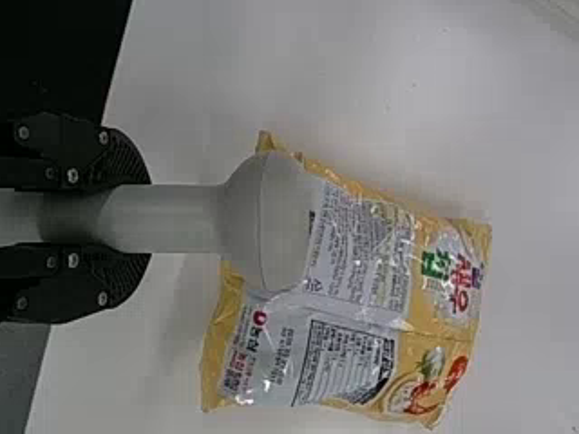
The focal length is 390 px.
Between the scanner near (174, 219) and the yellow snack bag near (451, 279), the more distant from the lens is the yellow snack bag.
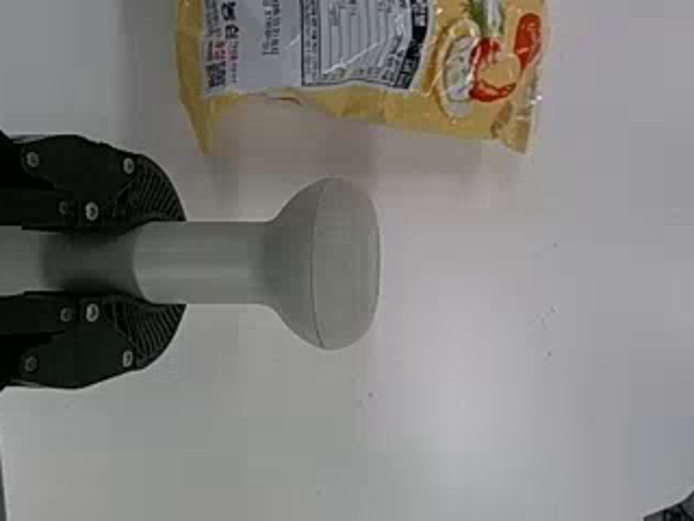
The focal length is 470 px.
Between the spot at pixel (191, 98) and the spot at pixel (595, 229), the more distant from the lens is the spot at pixel (595, 229).
